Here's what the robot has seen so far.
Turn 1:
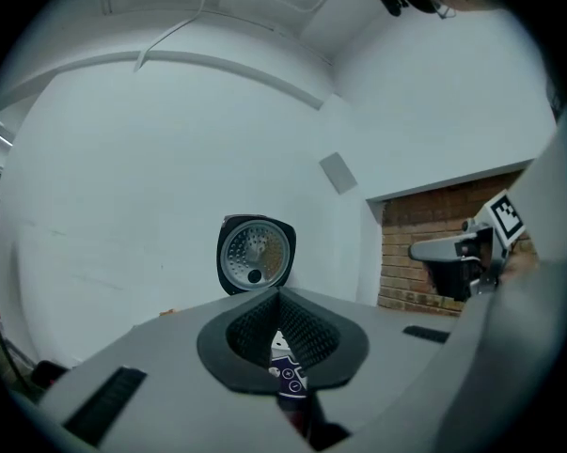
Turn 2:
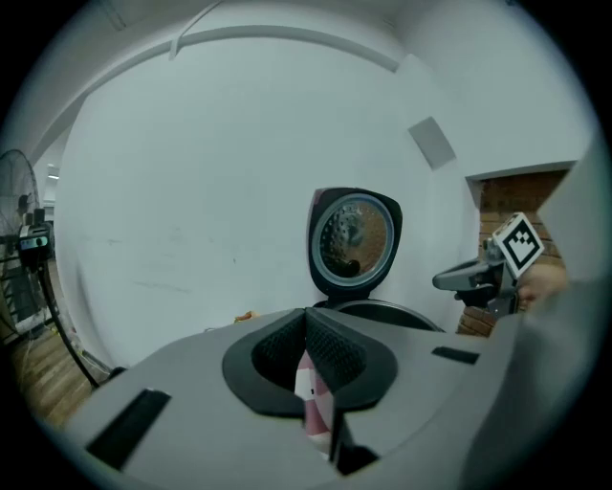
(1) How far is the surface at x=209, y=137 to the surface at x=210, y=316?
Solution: 60 centimetres
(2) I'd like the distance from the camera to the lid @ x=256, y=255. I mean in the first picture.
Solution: 45 centimetres
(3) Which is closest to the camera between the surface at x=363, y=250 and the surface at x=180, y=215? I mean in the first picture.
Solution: the surface at x=180, y=215
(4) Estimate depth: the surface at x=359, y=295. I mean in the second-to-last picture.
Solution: 65 centimetres
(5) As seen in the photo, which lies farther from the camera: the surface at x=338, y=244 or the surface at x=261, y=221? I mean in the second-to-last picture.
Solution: the surface at x=338, y=244
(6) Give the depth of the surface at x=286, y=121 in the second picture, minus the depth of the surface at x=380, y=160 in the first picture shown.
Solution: -24 centimetres
